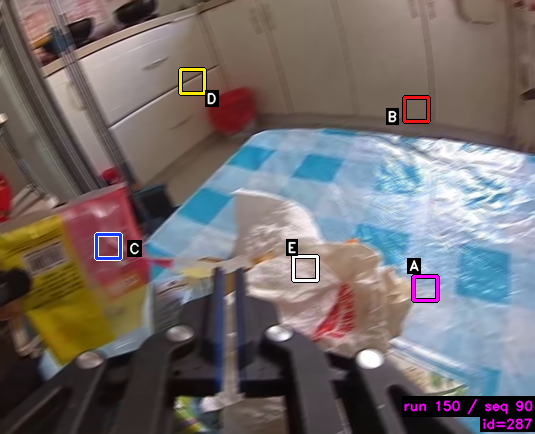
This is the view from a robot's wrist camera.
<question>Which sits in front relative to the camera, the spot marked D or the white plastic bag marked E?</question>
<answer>The white plastic bag marked E</answer>
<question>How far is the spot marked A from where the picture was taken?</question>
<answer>Approximately 208 millimetres</answer>
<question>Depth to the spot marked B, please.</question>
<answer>Approximately 1057 millimetres</answer>
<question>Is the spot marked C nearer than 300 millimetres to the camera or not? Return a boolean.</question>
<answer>True</answer>
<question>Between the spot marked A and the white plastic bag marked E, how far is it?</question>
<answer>Approximately 122 millimetres</answer>
